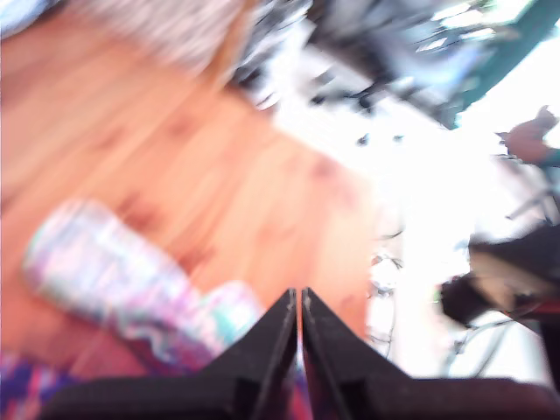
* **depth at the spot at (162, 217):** 392 mm
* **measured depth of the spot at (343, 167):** 608 mm
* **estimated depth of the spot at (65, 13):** 454 mm
